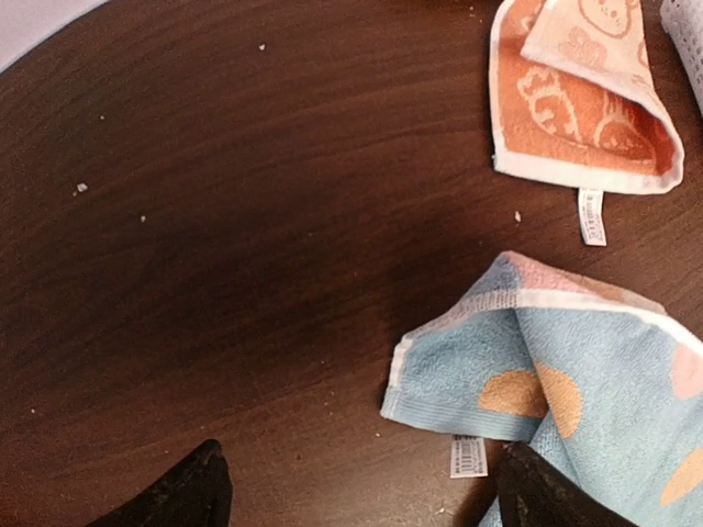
Q: Lining up with the towel seen at (557,361) — what's the left/right and up/down move for the gripper?
A: left 7.3cm, up 0.5cm
B: right 7.3cm, up 0.5cm
A: B
Q: What's the distance to the towel seen at (557,361) from the camera position?
A: 4.3cm
B: 12.5cm
C: 7.3cm
D: 21.2cm
A: B
